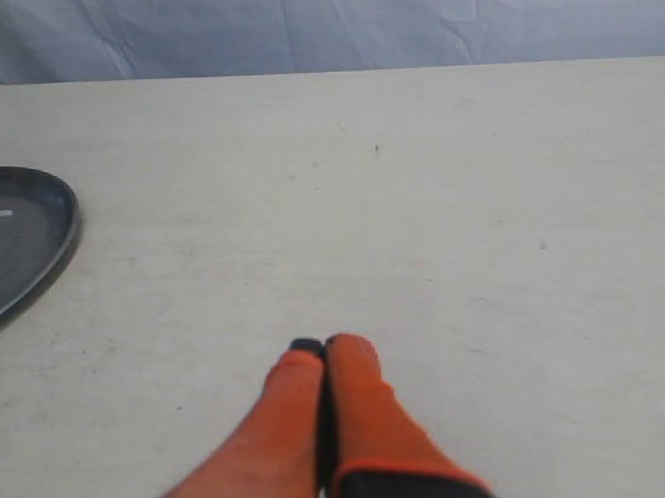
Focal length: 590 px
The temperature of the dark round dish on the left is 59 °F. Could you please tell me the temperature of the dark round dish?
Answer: It is 59 °F.
Which is closest to the camera between point 110,235 and point 445,7?
Answer: point 110,235
What's the z-distance of point 263,220 from the camera, in centimetres?
Answer: 44.9 cm
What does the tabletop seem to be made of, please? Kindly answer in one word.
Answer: Wood
Distance, the plate @ 59,232 to point 517,41, in centimetres?
Answer: 55.4 cm
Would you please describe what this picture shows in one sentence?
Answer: An orange and black gripper points over a mostly empty, pale tabletop, with part of a dark round dish at the left edge and a bluish-grey backdrop behind.
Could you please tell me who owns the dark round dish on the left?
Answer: I can't tell from the photo who owns it.
